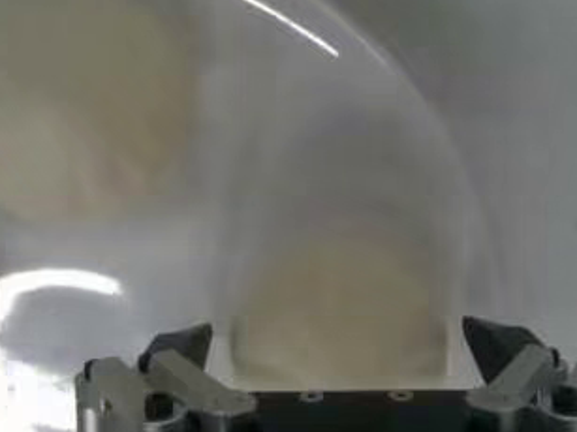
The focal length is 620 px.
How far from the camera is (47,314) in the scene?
0.728 feet

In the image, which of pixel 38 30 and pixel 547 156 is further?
pixel 547 156

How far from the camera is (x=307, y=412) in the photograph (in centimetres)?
15.8

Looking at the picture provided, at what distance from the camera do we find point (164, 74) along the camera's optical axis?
212mm

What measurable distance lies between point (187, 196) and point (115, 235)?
28 millimetres

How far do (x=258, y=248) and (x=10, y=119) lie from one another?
9.5 centimetres

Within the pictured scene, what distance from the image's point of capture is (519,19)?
253 mm

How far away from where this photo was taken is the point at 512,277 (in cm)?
25.8

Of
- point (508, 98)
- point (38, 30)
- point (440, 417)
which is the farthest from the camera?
point (508, 98)

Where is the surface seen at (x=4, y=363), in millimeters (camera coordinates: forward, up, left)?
(222, -51, 99)

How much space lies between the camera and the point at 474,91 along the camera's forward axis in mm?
251

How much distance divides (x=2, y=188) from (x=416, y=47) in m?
0.16

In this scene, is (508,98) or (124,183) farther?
(508,98)

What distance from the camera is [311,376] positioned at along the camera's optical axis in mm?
227

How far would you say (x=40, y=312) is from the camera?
0.22 metres

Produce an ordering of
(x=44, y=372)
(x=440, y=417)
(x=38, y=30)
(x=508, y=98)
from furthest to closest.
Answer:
(x=508, y=98) → (x=44, y=372) → (x=38, y=30) → (x=440, y=417)

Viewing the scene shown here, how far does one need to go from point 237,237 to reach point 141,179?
4.0 cm

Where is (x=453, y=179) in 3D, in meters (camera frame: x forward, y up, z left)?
(0.228, 0.014, -0.062)

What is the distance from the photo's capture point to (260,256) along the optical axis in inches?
9.06

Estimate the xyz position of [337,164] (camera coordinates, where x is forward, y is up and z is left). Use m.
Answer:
(0.229, 0.019, -0.018)

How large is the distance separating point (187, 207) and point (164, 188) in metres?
0.01

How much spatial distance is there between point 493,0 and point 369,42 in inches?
2.75

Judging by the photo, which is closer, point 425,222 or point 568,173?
point 425,222
